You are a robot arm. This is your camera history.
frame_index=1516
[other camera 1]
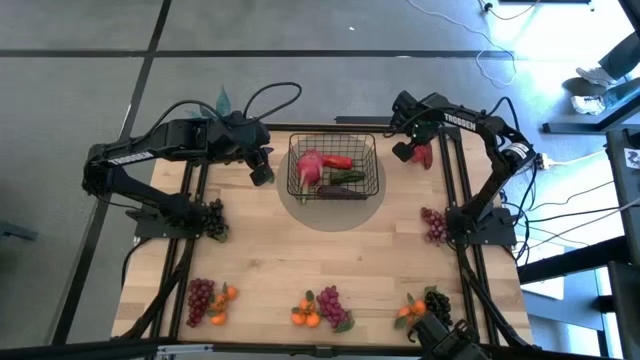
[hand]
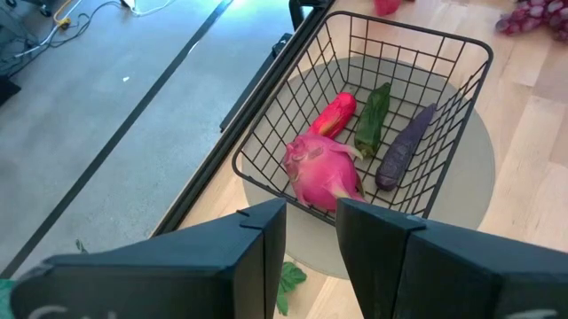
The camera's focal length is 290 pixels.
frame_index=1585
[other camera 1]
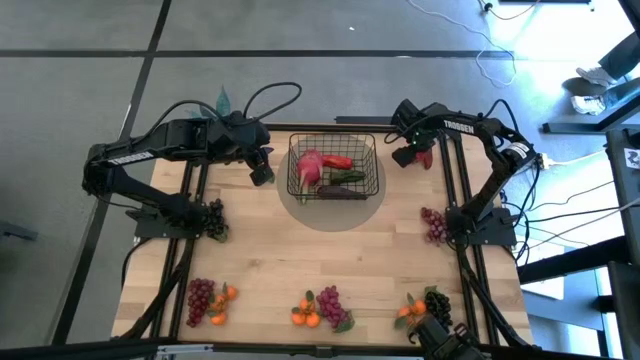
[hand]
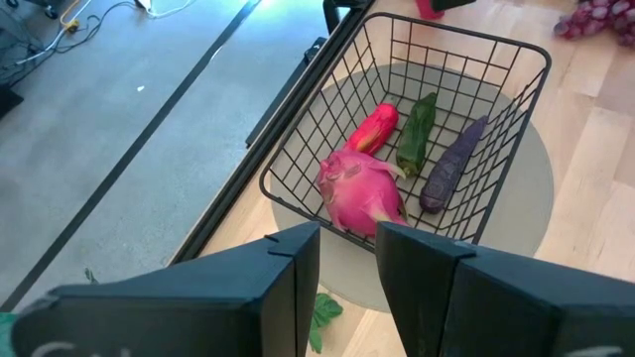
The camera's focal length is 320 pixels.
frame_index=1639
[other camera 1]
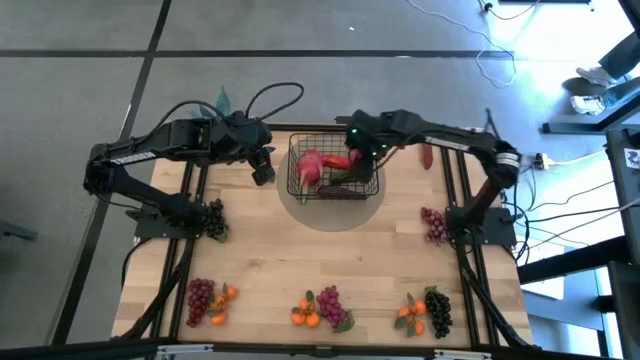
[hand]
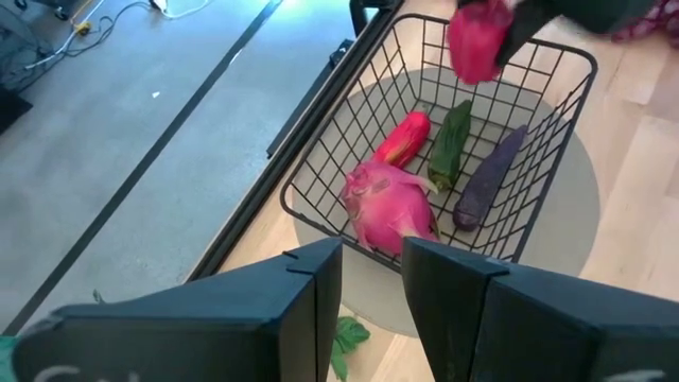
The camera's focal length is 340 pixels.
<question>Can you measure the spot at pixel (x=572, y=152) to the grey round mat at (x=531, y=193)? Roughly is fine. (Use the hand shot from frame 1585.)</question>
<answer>About 3 inches, straight-line.</answer>
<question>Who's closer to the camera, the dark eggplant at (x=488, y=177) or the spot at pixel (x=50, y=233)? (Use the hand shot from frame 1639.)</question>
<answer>The dark eggplant at (x=488, y=177), it seems.</answer>
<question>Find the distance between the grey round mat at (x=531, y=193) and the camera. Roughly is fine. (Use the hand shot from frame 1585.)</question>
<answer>Around 16 inches.</answer>
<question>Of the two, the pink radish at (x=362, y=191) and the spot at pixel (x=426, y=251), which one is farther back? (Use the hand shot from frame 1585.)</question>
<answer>The pink radish at (x=362, y=191) is deeper.</answer>
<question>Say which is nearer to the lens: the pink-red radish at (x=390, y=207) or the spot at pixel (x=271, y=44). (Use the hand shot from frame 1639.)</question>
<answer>That's the pink-red radish at (x=390, y=207).</answer>
